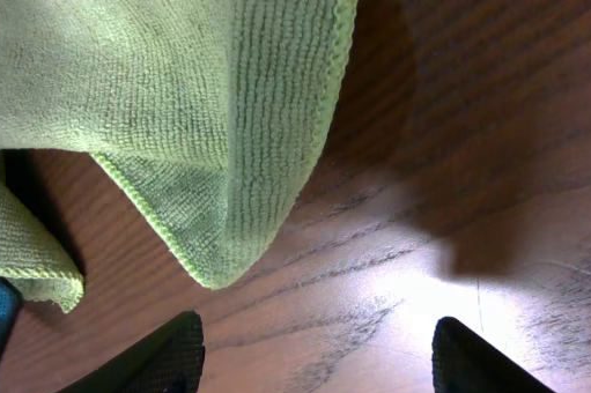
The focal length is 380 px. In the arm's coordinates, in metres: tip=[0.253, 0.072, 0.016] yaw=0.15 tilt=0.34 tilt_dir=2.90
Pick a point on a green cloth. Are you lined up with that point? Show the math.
Green cloth: at (179, 87)
Spot straight below the gripper: (345, 288)
Offset right in the image ≈ -0.049 m
Offset up in the image ≈ 0.063 m
Image right, in the arm's axes = (cos(yaw), sin(yaw)) = (cos(0.15), sin(0.15)) = (0.989, 0.149)
Image up, in the arm's axes = (-sin(yaw), cos(yaw)) = (-0.149, 0.989)
Move = offset right * image right + offset up * image up = -0.049 * (0.989, 0.149) + 0.063 * (-0.149, 0.989) = (-0.058, 0.055) m
New position = tip + move = (0.253, 0.072) + (-0.058, 0.055) = (0.195, 0.127) m
Length of the move = sqrt((-0.058)^2 + 0.055^2) = 0.080 m
Lined up (within 0.02 m)? 0.080 >= 0.02, so no
